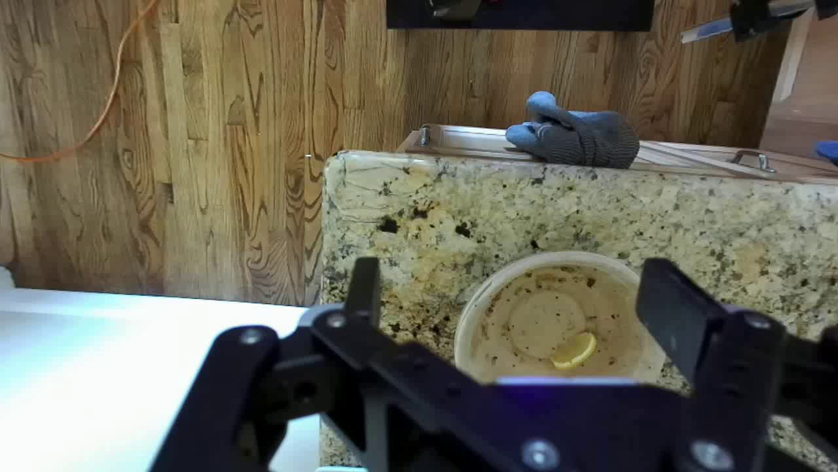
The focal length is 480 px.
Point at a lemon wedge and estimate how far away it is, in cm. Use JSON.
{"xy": [574, 351], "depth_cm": 51.4}
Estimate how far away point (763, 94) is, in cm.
130.9
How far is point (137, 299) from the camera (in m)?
1.638
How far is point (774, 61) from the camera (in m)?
1.278
